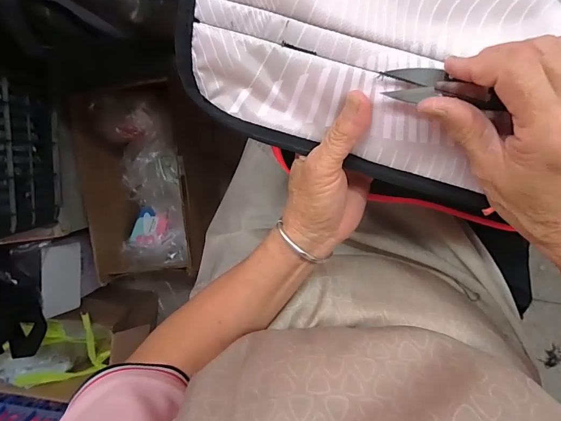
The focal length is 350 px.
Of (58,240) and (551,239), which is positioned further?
(58,240)

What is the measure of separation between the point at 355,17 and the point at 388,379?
22.2 cm

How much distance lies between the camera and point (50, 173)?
67.1 cm

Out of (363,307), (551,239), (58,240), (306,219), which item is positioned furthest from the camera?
(58,240)

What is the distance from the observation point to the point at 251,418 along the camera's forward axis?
198 millimetres

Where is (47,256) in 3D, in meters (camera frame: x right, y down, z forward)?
(-0.544, 0.104, 0.830)

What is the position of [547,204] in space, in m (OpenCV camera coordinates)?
(0.145, -0.004, 0.193)

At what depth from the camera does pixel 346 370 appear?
219mm

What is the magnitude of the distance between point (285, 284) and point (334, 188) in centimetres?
10.0

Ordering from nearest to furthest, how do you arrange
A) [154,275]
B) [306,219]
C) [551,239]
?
[551,239], [306,219], [154,275]

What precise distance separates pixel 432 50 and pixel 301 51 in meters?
0.08

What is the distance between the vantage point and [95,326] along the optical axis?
0.94m

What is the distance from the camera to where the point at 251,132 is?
258 mm

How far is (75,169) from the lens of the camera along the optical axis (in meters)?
0.76

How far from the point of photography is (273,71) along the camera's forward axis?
0.791 ft

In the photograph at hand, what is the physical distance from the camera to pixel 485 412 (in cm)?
17.2

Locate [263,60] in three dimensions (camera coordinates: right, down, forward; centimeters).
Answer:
(-1.2, -10.4, 23.7)

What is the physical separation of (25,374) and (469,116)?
121.2 centimetres

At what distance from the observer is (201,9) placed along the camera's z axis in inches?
8.82

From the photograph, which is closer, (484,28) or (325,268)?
(484,28)

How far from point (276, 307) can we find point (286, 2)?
23.8cm

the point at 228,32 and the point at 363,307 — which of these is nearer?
the point at 228,32

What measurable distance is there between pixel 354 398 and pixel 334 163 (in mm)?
145
